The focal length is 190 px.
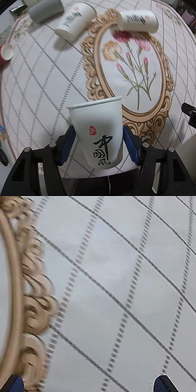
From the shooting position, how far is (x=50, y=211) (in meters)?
0.19

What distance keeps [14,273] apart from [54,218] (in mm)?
71

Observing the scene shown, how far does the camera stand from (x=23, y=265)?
0.569ft

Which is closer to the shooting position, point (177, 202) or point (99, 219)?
point (99, 219)

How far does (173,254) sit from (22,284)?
16.3cm

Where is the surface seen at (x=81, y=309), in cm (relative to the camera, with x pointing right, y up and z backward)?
(-1.5, -1.4, -17.6)

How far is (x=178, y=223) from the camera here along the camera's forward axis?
217 mm

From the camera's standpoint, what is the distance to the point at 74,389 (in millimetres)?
161

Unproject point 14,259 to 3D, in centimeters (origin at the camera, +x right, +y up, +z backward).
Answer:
(-8.0, 3.6, -17.3)

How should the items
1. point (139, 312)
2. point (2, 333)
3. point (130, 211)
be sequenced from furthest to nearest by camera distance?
1. point (130, 211)
2. point (139, 312)
3. point (2, 333)

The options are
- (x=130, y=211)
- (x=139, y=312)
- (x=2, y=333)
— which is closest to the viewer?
(x=2, y=333)

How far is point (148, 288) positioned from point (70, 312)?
82 millimetres

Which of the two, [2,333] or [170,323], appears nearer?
[2,333]

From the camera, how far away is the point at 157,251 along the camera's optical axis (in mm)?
202

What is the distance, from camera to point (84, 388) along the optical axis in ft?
0.54

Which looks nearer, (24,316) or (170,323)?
(24,316)

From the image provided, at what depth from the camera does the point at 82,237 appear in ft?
0.62

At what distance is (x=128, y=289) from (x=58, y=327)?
0.252 feet

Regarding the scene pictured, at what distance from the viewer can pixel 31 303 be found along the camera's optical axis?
0.17 m

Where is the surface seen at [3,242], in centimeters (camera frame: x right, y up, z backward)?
(-9.4, 5.5, -17.4)

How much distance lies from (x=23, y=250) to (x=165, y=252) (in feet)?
0.49

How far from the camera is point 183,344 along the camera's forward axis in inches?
7.43

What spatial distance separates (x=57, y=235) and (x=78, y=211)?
0.04m
